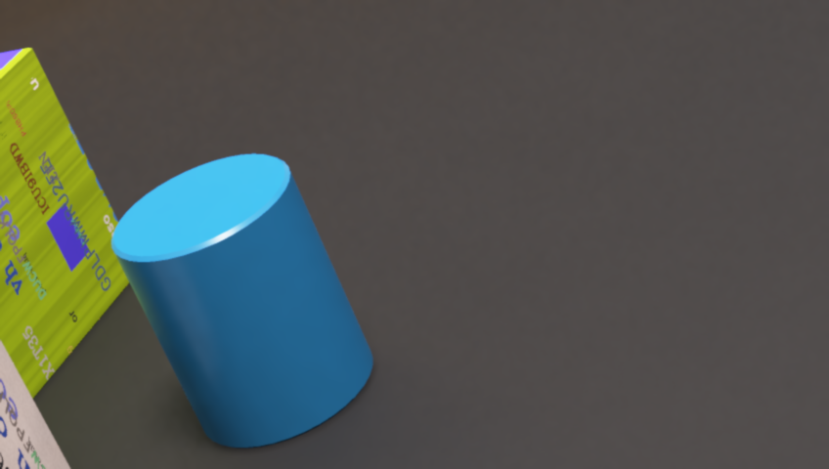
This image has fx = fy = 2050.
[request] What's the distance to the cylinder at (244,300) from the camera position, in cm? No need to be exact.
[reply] 60 cm
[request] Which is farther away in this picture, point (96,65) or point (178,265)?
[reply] point (96,65)
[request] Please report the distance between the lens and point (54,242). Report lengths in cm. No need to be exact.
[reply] 72 cm
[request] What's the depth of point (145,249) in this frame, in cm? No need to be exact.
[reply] 60 cm
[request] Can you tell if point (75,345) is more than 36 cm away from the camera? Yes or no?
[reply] yes
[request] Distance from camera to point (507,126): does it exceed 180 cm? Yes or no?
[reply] no
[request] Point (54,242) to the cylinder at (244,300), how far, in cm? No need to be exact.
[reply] 15 cm
